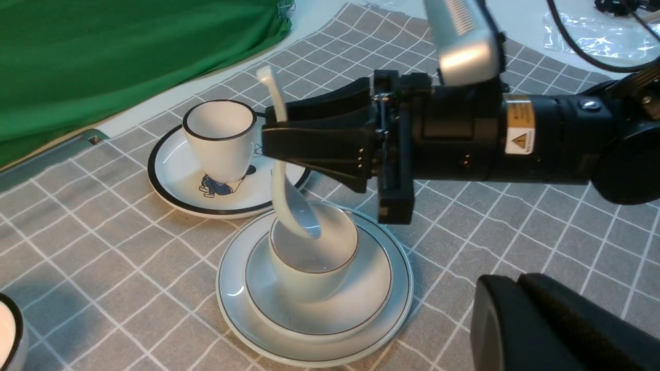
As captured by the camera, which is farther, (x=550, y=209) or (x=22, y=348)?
(x=550, y=209)

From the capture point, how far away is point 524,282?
110 millimetres

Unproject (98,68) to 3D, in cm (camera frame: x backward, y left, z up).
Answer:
(-60.0, 29.9, 15.8)

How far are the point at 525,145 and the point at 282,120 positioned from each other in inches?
5.83

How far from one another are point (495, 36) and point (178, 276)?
1.163 feet

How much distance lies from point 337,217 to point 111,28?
0.42 meters

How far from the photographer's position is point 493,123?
0.27m

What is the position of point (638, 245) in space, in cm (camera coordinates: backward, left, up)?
(-50.8, -33.3, -5.9)

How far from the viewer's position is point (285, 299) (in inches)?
16.60

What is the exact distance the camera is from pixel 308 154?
281 mm

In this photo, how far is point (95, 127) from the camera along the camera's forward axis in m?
0.61

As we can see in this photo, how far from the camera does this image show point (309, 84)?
72.2 cm

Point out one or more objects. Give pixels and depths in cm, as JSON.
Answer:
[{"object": "cup", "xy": [309, 284], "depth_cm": 36.9}, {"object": "cartoon plate", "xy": [175, 180], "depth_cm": 53.2}, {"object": "spoon", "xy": [293, 217], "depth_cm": 33.5}]

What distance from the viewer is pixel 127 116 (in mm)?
635

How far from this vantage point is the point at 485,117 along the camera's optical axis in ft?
0.90

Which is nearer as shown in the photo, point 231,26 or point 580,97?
point 580,97

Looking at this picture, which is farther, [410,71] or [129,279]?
[410,71]

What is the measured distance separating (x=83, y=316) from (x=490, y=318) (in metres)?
0.41
